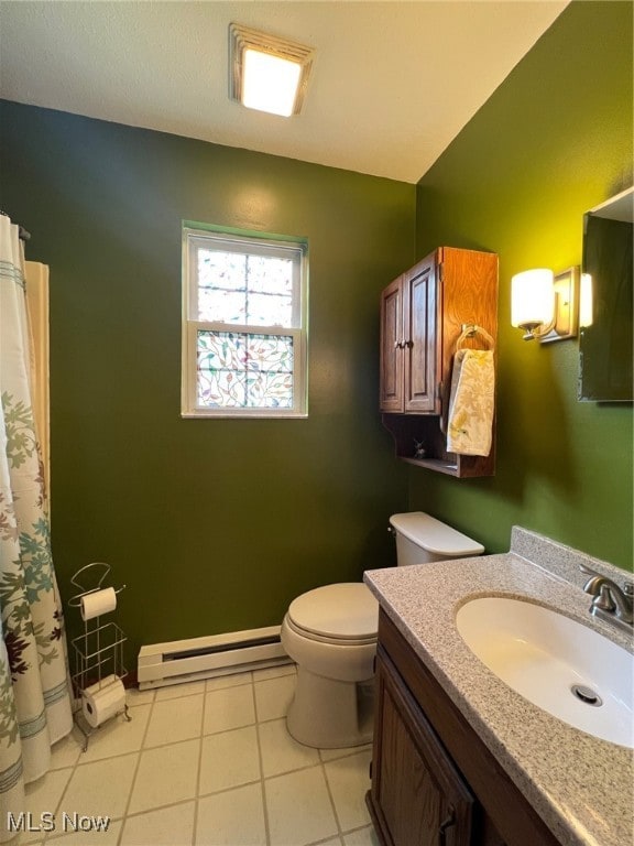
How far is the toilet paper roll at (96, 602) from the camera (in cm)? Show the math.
Opposite edges: (81, 610), (116, 596)
True size ≈ 15.4 cm
Size in the image = √((116 − 81)² + (610 − 596)²) = 38 px
Focal length ≈ 340 px
Depth = focal length × true size ÷ size in the image = 340 × 15.4 ÷ 38 = 137.8 cm
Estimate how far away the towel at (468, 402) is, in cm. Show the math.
Opposite edges: (476, 349), (468, 456)
True size ≈ 37.3 cm
Size in the image = √((476 − 468)² + (456 − 349)²) = 107 px
Depth = focal length × true size ÷ size in the image = 340 × 37.3 ÷ 107 = 118.5 cm
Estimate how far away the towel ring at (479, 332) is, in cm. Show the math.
Opposite edges: (456, 341), (494, 341)
True size ≈ 14.1 cm
Size in the image = 494 − 456 = 38 px
Depth = focal length × true size ÷ size in the image = 340 × 14.1 ÷ 38 = 126.2 cm
